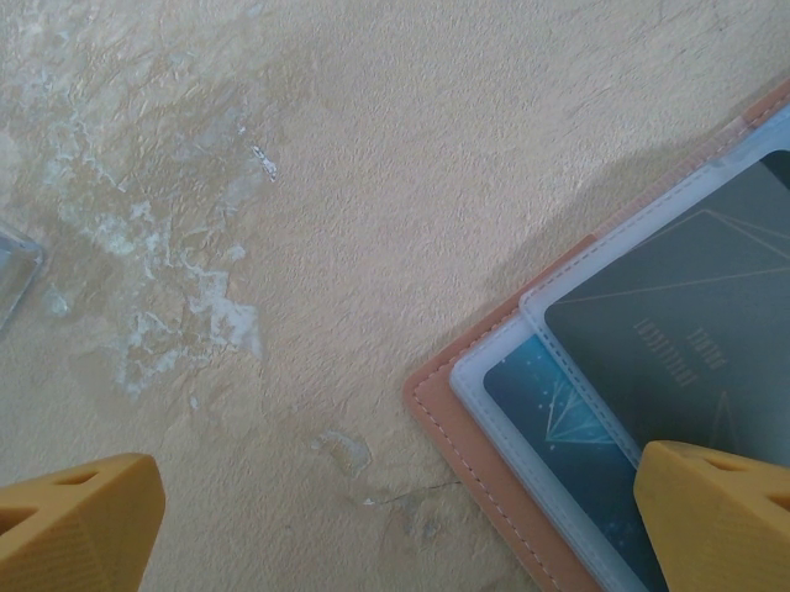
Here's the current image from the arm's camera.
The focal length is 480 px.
Centering the tool tip on the teal plastic card at (562,426) calls for a sideways translation of 3.5 centimetres to the right.
Centering the tool tip on the dark card at (691,334) calls for a sideways translation of 6.0 centimetres to the right.
The forward distance from the fingertips along the gripper's axis to the dark card at (691,334) is 1.4 centimetres.
